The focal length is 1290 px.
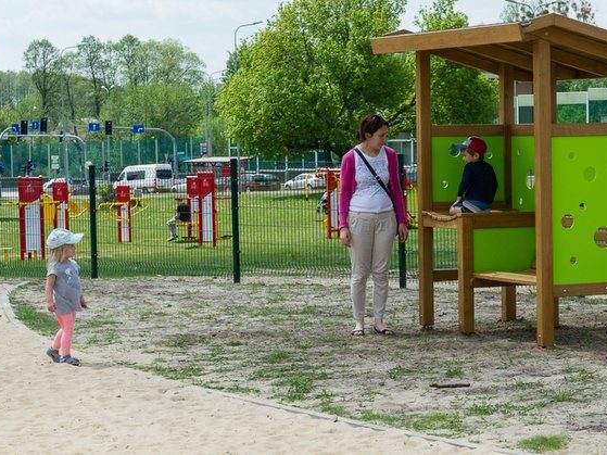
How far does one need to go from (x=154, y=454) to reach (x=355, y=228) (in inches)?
172

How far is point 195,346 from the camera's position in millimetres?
11007

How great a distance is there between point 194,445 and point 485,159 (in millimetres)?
5632

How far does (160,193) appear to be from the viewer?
29806 millimetres

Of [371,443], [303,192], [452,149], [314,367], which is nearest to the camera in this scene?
[371,443]

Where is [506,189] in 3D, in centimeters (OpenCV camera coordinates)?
(190, -35, 1203)

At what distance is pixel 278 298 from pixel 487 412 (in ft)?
23.1

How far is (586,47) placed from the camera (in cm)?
1023

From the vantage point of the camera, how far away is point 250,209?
19.9 metres

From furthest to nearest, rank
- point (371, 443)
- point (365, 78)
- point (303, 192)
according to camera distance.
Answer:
point (365, 78)
point (303, 192)
point (371, 443)

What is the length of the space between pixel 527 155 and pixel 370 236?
1775mm

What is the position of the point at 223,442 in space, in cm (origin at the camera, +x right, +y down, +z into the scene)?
(-45, 120, 720)

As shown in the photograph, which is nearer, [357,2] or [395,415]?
[395,415]

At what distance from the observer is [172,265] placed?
21000 millimetres

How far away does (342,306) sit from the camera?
1359cm

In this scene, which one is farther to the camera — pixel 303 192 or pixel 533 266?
pixel 303 192

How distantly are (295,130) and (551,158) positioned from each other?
43.9 m

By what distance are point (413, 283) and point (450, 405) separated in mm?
8114

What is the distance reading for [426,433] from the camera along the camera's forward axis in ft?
23.6

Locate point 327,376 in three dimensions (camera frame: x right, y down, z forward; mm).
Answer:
(172, 1071, 9288)

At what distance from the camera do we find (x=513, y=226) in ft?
36.4

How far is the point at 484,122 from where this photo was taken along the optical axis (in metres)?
54.4

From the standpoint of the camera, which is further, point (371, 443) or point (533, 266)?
point (533, 266)
